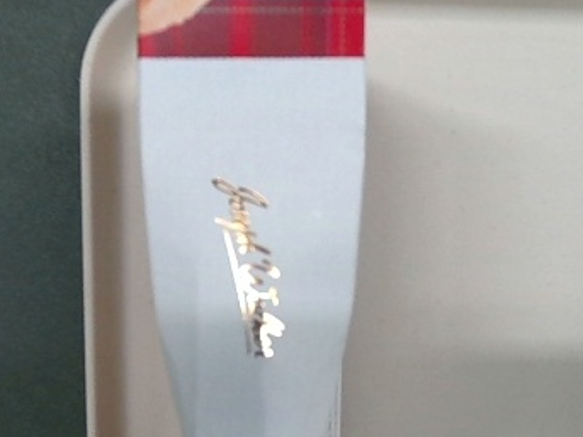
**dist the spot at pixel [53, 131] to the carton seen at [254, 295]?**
The segment joining the spot at pixel [53, 131] and the carton seen at [254, 295] has a length of 128 millimetres.

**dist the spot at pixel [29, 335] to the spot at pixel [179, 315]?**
The segment joining the spot at pixel [29, 335] and the spot at pixel [179, 315] has a length of 120 millimetres.

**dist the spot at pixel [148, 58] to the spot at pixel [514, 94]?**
The segment joining the spot at pixel [148, 58] and the spot at pixel [514, 94] has a length of 138 millimetres.

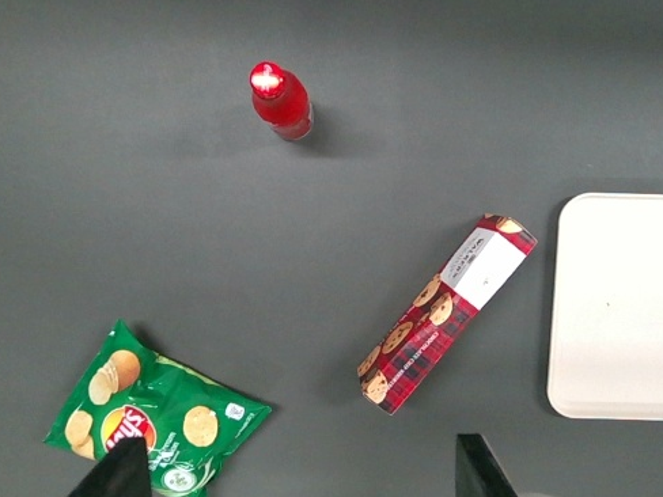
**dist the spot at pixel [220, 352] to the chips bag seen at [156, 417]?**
The segment joining the spot at pixel [220, 352] and the chips bag seen at [156, 417] has a length of 104 millimetres.

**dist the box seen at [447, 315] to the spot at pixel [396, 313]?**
The segment joining the box seen at [447, 315] and the spot at pixel [396, 313] has a length of 101 millimetres.

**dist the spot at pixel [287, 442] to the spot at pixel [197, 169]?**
The segment joining the spot at pixel [287, 442] and the spot at pixel [197, 169] has a length of 343 millimetres.

